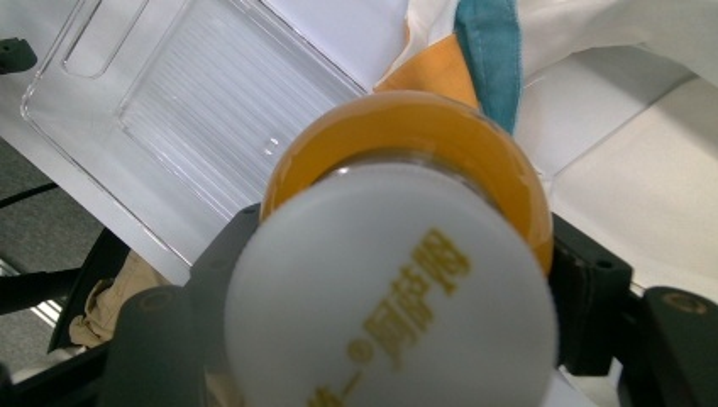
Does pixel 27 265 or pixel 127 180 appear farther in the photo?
pixel 27 265

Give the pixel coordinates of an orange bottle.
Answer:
[407,170]

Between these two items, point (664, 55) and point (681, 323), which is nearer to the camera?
point (681, 323)

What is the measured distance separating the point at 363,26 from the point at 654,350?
266mm

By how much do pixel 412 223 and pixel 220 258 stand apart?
46mm

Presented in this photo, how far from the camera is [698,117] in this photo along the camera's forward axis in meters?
0.243

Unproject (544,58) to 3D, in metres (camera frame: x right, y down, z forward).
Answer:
(0.104, -0.081, 0.205)

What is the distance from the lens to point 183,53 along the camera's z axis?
297 mm

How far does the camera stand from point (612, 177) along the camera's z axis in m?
0.258

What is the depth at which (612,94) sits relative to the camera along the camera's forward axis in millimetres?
251

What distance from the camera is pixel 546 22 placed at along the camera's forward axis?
0.189 metres

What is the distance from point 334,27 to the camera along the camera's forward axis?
27.6 cm

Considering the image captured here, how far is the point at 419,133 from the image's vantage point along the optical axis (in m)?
0.076

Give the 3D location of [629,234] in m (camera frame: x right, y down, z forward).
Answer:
(0.193, 0.023, 0.260)

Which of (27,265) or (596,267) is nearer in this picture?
(596,267)

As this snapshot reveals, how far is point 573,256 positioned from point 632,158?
233mm

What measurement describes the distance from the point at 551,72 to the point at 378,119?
0.235 meters

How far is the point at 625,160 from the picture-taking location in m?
0.255
